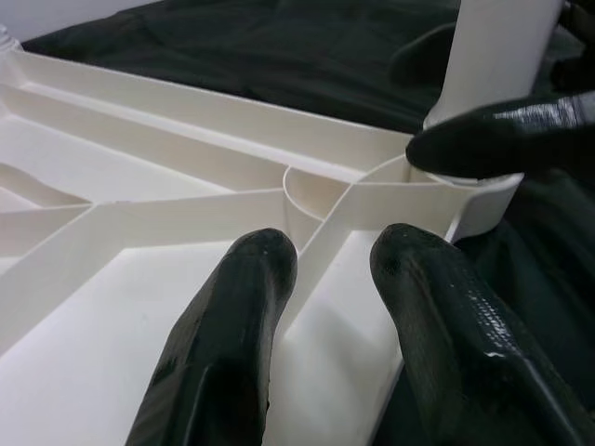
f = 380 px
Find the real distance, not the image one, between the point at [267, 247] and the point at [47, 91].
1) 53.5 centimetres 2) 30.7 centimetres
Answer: 2) 30.7 centimetres
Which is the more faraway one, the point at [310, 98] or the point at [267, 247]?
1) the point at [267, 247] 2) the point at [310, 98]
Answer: 2) the point at [310, 98]
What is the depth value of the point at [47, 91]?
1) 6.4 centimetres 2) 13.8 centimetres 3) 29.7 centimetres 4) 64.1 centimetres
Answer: 3) 29.7 centimetres
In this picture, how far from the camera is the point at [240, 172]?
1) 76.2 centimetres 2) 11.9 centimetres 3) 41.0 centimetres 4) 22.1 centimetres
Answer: 4) 22.1 centimetres
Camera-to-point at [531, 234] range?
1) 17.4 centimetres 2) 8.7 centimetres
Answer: 1) 17.4 centimetres
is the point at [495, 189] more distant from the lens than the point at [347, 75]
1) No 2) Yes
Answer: 1) No
